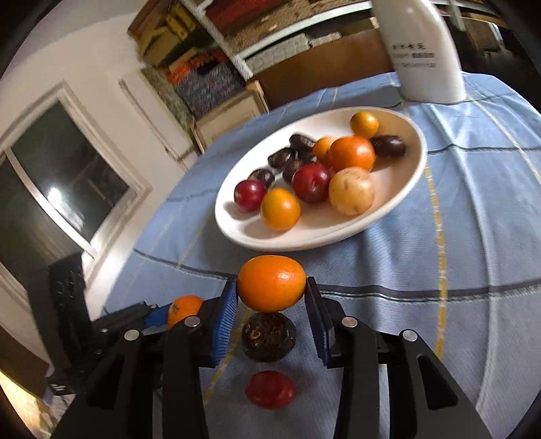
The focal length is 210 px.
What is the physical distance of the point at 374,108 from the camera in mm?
226

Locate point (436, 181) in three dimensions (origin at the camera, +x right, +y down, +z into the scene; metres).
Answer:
(0.159, -0.047, 0.151)

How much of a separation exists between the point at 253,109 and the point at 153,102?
2.577 ft

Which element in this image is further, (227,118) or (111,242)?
(227,118)

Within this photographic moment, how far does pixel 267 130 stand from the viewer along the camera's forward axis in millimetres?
493

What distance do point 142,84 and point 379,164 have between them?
1.68 m

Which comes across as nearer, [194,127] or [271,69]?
[271,69]

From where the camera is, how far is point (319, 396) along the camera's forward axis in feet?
0.32

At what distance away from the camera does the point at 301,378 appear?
0.374ft

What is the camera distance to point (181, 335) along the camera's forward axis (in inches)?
2.51

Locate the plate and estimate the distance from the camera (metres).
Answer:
(233, 230), 0.214 metres

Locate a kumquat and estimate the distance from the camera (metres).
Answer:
[271, 283], 0.105 metres

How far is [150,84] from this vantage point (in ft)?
3.54

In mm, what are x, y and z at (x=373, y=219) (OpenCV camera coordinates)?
(67, -7, 127)

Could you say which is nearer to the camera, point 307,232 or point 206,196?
point 307,232

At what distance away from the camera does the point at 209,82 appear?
3.830 feet

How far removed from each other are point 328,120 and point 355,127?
79 millimetres

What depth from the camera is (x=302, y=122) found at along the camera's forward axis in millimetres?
309

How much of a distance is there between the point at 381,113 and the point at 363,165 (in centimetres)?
11.6
